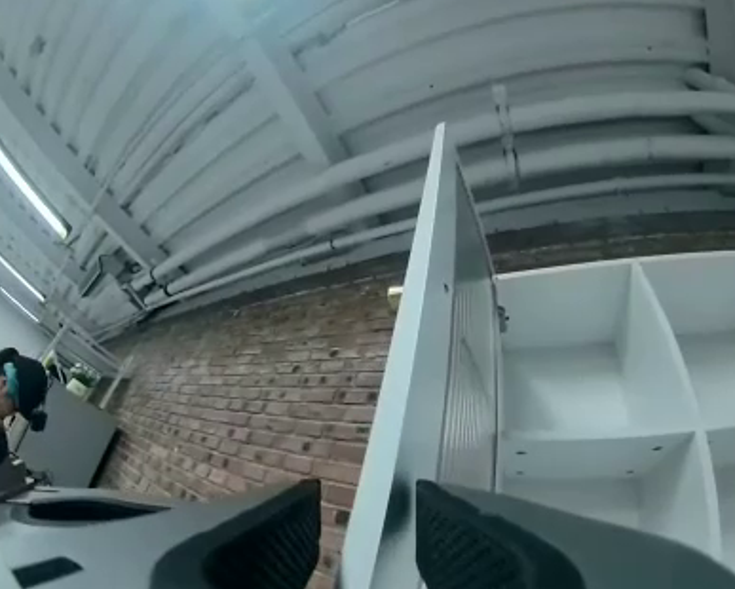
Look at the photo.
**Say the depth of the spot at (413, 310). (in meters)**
0.132 meters

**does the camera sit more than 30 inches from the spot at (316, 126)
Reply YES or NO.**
YES

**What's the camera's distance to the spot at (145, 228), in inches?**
82.2 inches

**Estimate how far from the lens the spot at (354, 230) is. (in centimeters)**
130.8 centimeters

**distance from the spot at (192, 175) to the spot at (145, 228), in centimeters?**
87.5 centimeters

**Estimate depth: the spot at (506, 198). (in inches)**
39.4 inches

